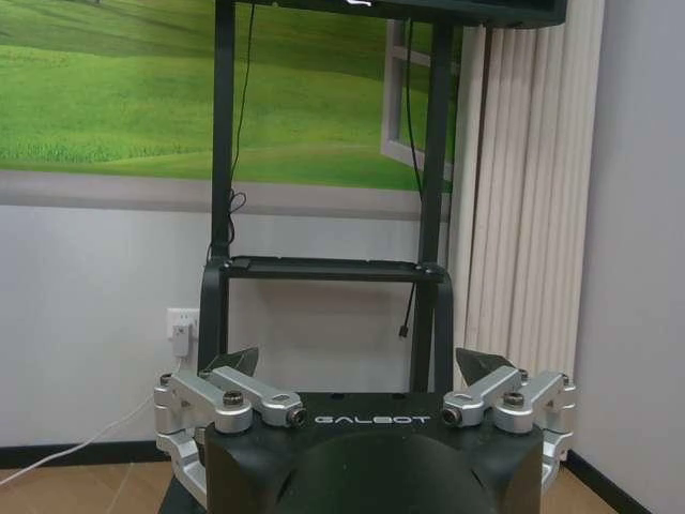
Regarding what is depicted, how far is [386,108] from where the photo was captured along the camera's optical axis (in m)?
1.131

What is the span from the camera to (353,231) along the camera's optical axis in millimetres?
1161

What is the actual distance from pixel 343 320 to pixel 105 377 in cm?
65.0

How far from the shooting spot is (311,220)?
113.8cm

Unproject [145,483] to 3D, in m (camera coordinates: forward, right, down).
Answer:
(1.050, -0.487, 0.566)

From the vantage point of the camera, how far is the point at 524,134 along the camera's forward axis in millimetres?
1056

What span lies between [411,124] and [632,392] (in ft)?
2.872

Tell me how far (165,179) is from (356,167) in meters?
0.498

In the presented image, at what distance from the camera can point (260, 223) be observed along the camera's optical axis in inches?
43.98

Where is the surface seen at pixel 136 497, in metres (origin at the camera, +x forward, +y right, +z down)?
(1.001, -0.486, 0.574)

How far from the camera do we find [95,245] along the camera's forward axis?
1.052 m

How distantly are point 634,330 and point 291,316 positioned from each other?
860 millimetres

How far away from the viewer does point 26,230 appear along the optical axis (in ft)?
3.345

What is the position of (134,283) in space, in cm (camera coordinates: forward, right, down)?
(107.9, -52.6, 6.0)

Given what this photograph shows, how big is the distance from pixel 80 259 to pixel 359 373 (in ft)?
2.633

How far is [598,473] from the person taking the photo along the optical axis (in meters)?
1.103

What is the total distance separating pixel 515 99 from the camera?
1041 millimetres

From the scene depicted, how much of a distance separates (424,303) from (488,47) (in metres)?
0.660

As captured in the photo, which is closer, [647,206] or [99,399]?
[647,206]

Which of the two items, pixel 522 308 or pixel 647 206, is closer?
pixel 647 206
